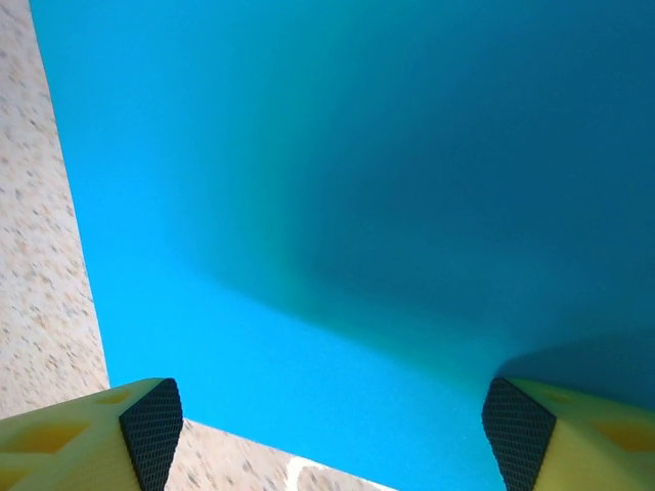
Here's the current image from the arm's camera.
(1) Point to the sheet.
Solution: <338, 205>
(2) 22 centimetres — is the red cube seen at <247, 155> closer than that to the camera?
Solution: Red cube not found
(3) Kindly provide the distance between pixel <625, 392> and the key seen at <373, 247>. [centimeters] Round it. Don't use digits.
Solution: Not found
